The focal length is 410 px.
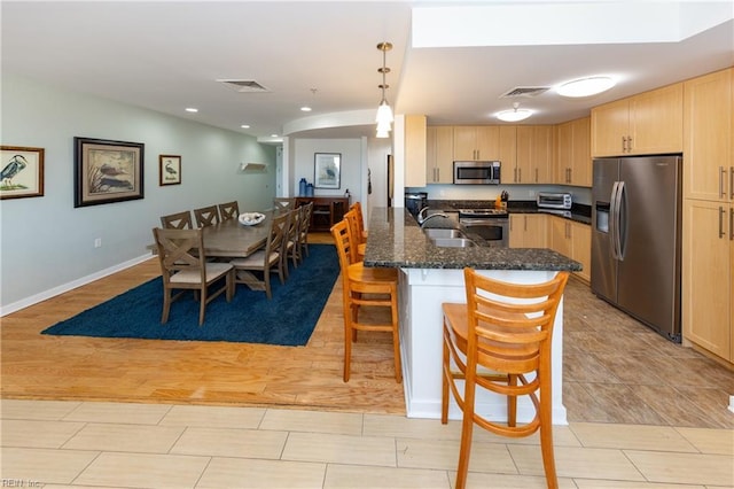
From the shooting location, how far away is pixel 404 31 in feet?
8.96

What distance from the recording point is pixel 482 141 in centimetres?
591

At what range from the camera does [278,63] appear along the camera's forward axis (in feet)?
11.7

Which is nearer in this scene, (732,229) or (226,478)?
(226,478)

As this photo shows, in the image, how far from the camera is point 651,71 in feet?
9.64

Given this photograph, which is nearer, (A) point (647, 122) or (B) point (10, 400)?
(B) point (10, 400)

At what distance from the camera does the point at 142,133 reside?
239 inches

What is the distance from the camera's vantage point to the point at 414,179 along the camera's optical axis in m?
4.85

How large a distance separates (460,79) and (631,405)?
2.44 m

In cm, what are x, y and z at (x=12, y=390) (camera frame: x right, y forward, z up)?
(-216, 253, -89)

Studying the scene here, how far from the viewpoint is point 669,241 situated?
3.29 meters

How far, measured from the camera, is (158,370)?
2.80 metres

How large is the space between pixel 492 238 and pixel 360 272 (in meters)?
3.18

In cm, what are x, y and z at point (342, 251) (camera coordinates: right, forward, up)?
(-16, 263, -5)

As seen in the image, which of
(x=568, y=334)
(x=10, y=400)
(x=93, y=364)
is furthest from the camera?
(x=568, y=334)

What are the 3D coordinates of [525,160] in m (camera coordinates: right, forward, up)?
(2.27, 5.93, 1.20)

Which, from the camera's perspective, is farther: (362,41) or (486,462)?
(362,41)

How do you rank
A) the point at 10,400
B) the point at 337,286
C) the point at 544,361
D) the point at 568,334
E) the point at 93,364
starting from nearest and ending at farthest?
the point at 544,361 < the point at 10,400 < the point at 93,364 < the point at 568,334 < the point at 337,286

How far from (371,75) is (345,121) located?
2587 mm

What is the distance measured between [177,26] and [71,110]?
294cm

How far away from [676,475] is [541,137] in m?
4.93

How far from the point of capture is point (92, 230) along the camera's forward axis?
16.9 feet

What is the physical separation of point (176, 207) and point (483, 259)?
6.32m
